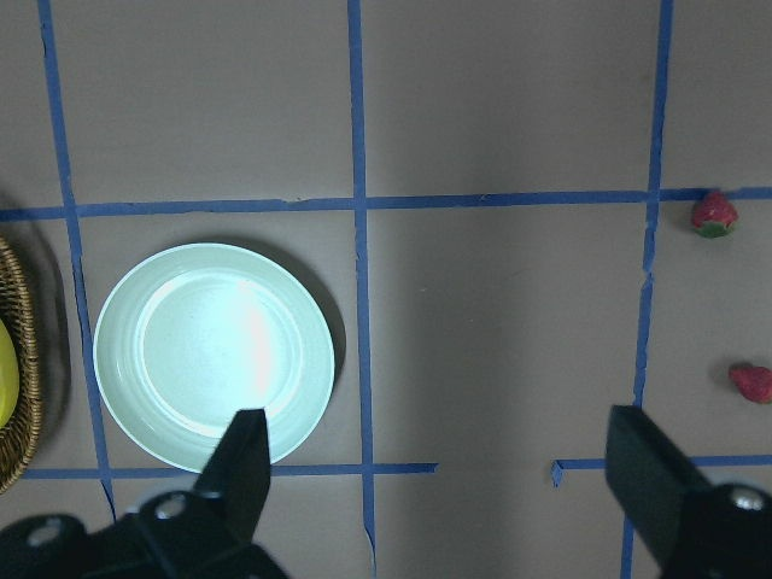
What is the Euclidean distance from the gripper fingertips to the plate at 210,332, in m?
0.358
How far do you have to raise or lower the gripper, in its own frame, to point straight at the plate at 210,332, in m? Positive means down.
0.064
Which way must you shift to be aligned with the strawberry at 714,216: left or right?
right
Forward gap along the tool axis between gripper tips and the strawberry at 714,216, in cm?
29.2
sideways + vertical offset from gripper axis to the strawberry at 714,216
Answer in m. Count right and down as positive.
(0.227, -0.035)
